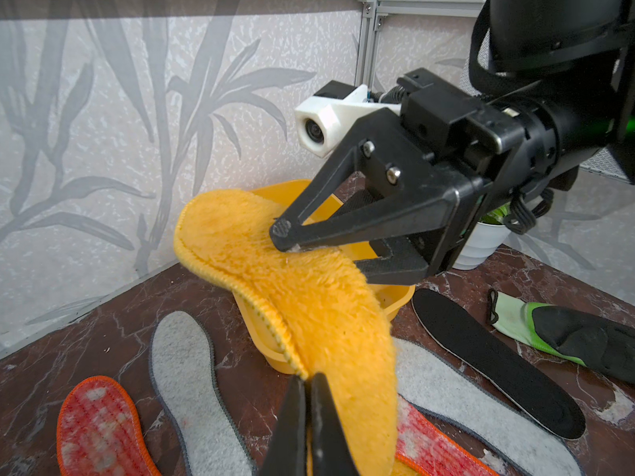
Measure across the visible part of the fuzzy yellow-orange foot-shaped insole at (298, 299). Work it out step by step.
True size ~ 15.8 cm
Edges: (208, 192), (396, 415)
Size in the image = sqrt((396 - 208)**2 + (415 - 192)**2) = 292 px
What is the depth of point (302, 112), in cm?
19.4
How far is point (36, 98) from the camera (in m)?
0.32
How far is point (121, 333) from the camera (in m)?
0.40
